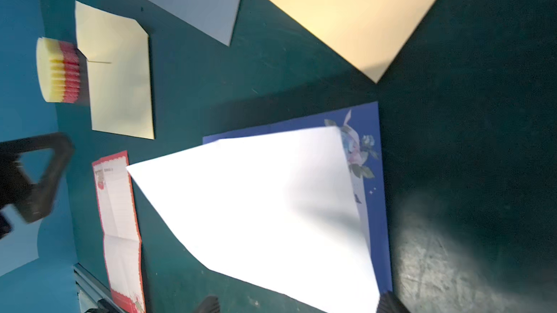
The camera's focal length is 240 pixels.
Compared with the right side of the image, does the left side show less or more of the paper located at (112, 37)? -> more
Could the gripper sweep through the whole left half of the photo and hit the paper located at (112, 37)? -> yes
